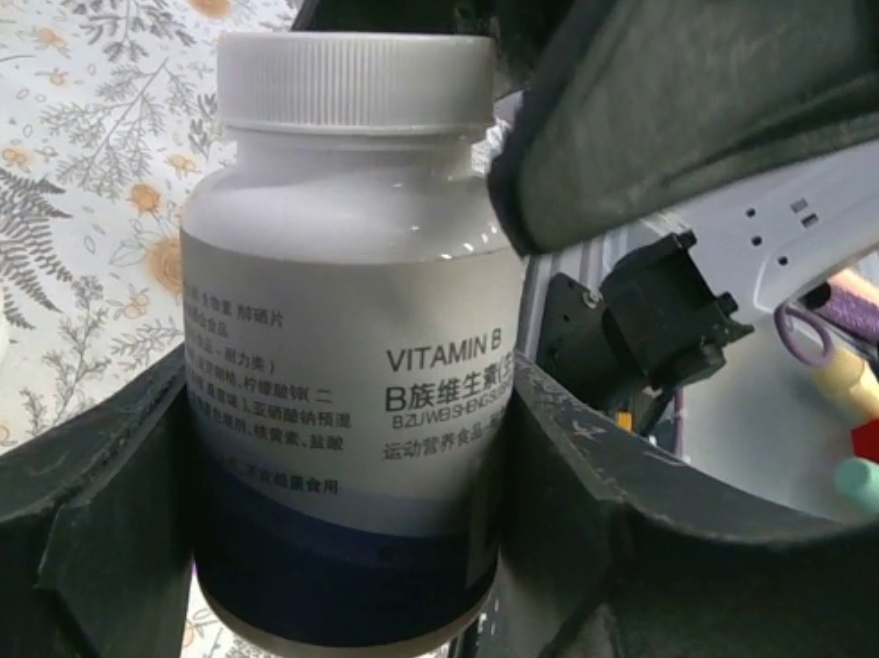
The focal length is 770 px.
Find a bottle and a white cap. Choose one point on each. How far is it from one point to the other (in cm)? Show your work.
Bottle: at (352, 268), depth: about 9.2 cm
White cap: at (309, 83), depth: about 9.2 cm
Gap in the image plane: about 2.2 cm
Depth gap = 9.2 - 9.2 = 0.0 cm
Straight-line distance = sqrt(gap in the image plane^2 + depth gap^2) = sqrt(2.2^2 + 0.0^2) = 2.2 cm
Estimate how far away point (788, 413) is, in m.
0.71
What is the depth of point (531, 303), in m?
0.63
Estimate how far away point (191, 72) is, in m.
0.59
